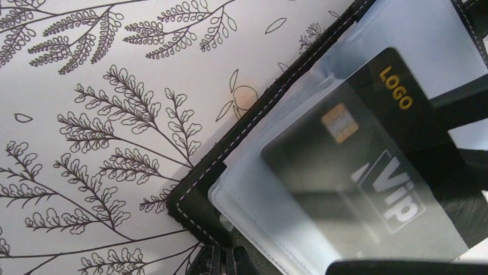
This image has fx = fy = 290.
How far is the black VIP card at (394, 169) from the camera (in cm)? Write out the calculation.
True size ≈ 5.4 cm
Opposite edges: (315, 222), (448, 135)
Apparent size = √((448 - 315)² + (222 - 135)²) = 159 px
Distance = focal length × true size / apparent size = 290 × 5.4 / 159 = 9.8 cm
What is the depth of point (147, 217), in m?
0.09
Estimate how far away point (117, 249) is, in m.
0.09
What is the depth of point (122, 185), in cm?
8.8
